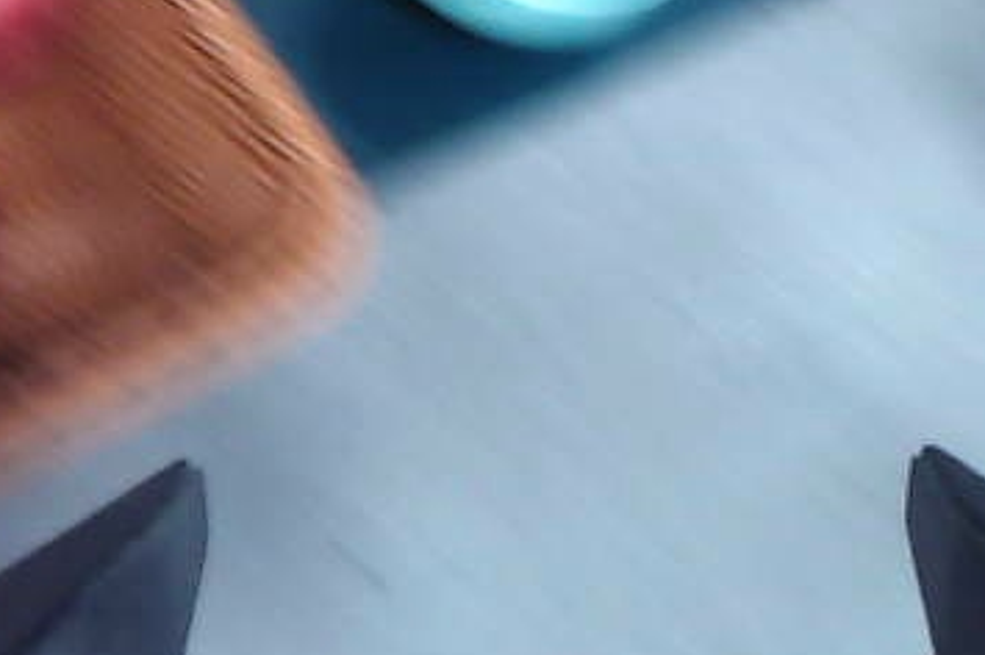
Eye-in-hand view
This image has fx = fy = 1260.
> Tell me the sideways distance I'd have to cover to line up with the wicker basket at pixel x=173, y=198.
11.9 cm left.
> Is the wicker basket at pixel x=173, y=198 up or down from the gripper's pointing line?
Down.
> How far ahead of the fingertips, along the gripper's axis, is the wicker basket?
25.4 cm.
